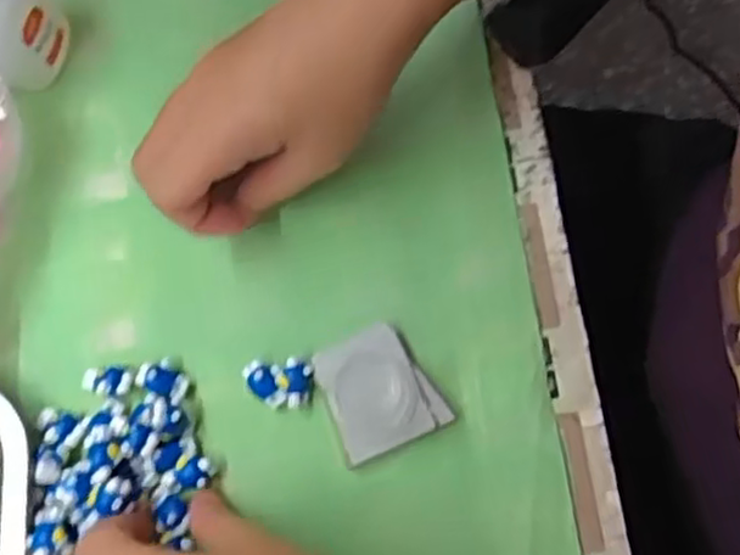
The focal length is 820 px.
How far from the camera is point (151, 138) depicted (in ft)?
1.092

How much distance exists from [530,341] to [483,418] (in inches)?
1.55

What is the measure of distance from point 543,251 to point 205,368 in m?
0.160

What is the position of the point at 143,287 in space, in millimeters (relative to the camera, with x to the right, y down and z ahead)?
(-104, 5, 374)

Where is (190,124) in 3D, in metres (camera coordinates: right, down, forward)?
(-0.070, -0.059, 0.319)

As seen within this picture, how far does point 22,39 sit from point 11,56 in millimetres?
10

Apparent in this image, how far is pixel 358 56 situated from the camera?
0.313 m

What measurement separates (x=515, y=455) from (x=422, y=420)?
43 mm

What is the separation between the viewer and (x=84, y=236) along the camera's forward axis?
1.255 ft

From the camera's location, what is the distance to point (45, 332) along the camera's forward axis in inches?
14.68

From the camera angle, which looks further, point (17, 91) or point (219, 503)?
point (17, 91)

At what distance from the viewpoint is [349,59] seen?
31.2cm

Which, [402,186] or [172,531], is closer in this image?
[172,531]

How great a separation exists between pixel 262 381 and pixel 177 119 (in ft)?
0.377

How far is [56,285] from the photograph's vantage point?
1.243 ft

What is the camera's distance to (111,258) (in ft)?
1.243

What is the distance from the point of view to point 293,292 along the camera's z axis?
37.0 cm

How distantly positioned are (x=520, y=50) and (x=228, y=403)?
209mm

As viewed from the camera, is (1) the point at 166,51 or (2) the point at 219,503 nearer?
(2) the point at 219,503

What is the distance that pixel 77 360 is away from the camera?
36.9 centimetres

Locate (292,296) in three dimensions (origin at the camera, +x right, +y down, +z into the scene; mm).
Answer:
(-35, 8, 369)
